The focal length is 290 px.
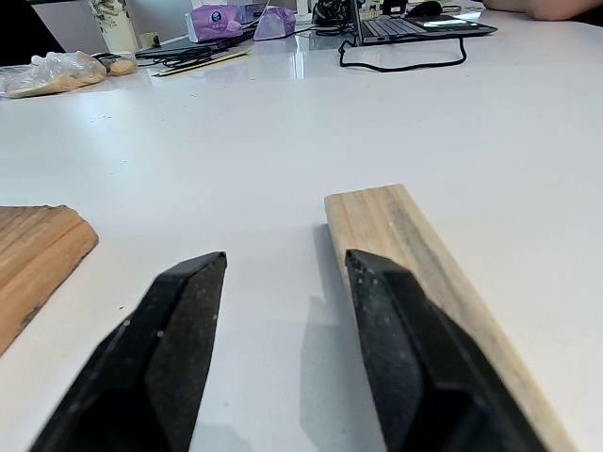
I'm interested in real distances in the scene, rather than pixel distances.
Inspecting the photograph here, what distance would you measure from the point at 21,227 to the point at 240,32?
2.526 ft

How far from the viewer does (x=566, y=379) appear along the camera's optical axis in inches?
3.75

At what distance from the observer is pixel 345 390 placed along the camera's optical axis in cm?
10.1

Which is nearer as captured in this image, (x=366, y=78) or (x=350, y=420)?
(x=350, y=420)

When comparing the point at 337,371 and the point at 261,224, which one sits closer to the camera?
the point at 337,371

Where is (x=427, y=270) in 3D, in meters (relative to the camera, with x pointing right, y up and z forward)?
(0.052, -0.011, 0.111)

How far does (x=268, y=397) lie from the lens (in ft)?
0.335

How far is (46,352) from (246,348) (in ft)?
0.301

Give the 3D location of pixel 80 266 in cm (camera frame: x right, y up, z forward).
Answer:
(-12.8, -1.4, 17.1)

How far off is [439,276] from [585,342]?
5.7cm

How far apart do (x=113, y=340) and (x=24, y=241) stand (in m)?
0.131

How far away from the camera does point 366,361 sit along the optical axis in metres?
0.080

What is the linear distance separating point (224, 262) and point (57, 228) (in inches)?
4.91

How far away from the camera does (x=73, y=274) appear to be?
0.166 m

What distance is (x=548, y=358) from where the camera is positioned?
0.333ft

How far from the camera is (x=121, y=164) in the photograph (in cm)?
26.7

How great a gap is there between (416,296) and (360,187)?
0.447ft

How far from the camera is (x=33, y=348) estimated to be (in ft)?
0.423

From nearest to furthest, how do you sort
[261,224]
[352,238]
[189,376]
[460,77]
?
1. [189,376]
2. [352,238]
3. [261,224]
4. [460,77]

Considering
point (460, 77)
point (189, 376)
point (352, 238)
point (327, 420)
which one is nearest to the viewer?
point (189, 376)

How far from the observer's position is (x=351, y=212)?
0.475ft

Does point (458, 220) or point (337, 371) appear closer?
point (337, 371)

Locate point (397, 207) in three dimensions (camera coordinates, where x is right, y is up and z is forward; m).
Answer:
(0.052, 0.018, 0.144)
